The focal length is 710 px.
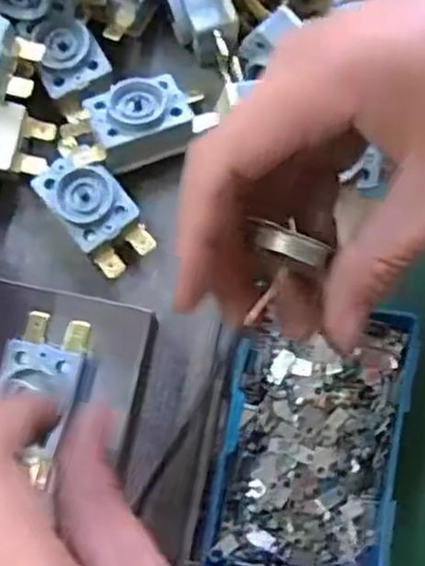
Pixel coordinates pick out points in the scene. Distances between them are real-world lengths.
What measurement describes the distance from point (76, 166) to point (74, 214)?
0.064 feet

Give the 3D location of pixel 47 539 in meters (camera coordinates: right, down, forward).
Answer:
(-0.037, 0.057, 0.155)

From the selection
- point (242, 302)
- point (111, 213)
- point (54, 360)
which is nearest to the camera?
point (242, 302)

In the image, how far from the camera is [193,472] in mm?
281

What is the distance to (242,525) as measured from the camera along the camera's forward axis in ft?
0.921

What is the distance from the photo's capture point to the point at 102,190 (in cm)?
27.3

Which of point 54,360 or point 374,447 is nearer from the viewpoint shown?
point 54,360

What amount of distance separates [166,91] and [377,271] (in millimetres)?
126

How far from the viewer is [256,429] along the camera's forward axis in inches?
11.59

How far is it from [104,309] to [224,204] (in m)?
0.085

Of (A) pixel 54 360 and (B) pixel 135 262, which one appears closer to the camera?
(A) pixel 54 360

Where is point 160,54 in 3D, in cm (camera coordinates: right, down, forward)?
(-2.2, -9.8, 30.5)

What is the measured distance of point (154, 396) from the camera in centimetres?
27.6

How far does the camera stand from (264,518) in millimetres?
283

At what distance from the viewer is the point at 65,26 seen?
28.4cm

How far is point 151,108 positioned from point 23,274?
0.276 ft

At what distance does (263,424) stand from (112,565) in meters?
0.126

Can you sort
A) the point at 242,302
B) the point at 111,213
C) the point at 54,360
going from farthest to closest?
the point at 111,213 → the point at 54,360 → the point at 242,302

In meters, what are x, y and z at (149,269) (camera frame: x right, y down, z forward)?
(-0.025, -0.005, 0.283)

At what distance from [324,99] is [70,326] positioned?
0.413 ft

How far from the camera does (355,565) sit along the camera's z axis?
27.9 cm

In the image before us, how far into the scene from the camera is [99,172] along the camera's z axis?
0.274 m
